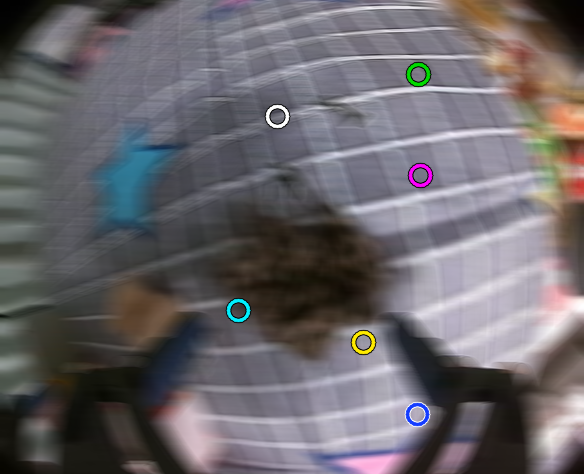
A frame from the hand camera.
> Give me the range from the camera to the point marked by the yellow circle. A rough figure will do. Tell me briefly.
The depth is 140 millimetres.
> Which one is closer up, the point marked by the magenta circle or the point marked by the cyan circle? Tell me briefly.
The point marked by the magenta circle is nearer.
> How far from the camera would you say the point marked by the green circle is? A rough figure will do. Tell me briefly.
115 millimetres.
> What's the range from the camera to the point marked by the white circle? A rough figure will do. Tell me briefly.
Estimated at 139 millimetres.
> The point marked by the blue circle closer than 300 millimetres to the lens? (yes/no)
Yes.
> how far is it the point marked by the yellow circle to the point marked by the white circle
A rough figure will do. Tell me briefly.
Around 169 millimetres, point to point.
